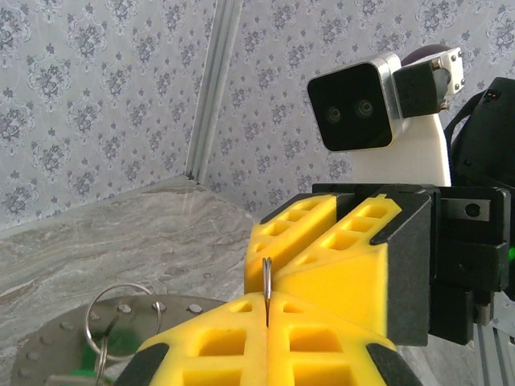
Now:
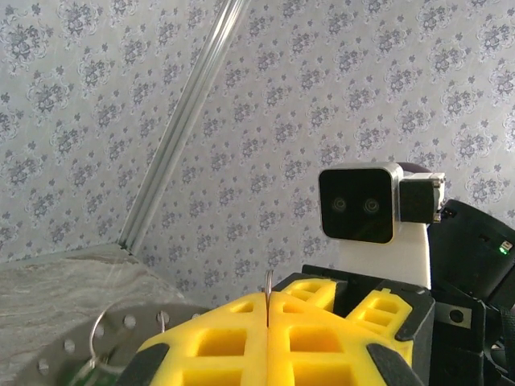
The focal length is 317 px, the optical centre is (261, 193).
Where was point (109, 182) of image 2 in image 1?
[164, 117]
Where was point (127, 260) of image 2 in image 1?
[196, 189]
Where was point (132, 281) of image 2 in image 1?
[203, 207]
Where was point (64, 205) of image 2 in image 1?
[130, 145]
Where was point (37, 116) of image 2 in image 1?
[82, 62]
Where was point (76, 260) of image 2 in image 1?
[151, 194]
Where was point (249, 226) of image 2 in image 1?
[306, 141]
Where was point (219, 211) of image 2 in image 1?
[273, 130]
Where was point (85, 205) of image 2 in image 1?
[148, 143]
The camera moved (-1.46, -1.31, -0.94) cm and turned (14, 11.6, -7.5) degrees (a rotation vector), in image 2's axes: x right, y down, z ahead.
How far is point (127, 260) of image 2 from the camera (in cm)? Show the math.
In image 1: (196, 189)
Lens distortion: small
With the camera's turn undone = (196, 189) rotated by (-14, -11.6, 7.5) degrees = (118, 256)
Parallax in x = 118 - 127 = -9 px, too small to triangulate
Depth ≈ 72.8 cm
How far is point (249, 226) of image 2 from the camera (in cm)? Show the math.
In image 1: (306, 141)
Lens distortion: small
With the camera's turn undone = (306, 141) rotated by (-14, -11.6, 7.5) degrees = (242, 221)
Parallax in x = 242 - 249 = -7 px, too small to triangulate
Depth ≈ 74.1 cm
